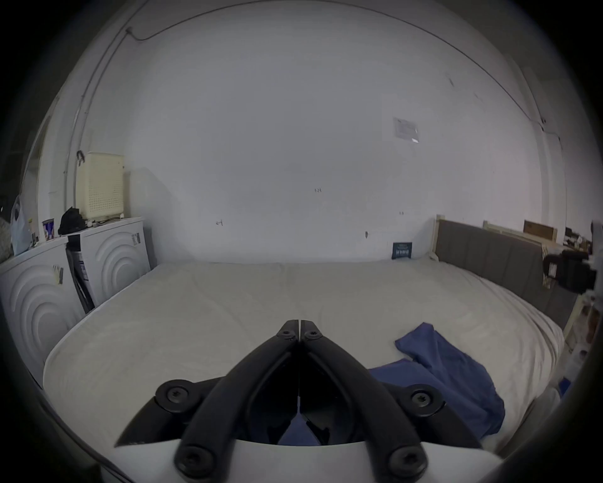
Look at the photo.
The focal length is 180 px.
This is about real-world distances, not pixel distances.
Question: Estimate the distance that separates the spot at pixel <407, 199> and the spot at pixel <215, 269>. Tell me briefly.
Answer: Approximately 134.9 centimeters.

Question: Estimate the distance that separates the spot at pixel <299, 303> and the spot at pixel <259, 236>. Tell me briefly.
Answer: Approximately 60.1 centimeters.

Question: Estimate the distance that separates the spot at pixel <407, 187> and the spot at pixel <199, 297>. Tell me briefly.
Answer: Approximately 141.2 centimeters.

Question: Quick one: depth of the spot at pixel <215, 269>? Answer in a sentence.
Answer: I'd say 94.7 centimeters.

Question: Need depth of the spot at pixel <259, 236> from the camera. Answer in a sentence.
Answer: It's roughly 112.3 centimeters from the lens.

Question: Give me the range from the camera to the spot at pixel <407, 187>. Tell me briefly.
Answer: 110.1 centimeters, roughly.

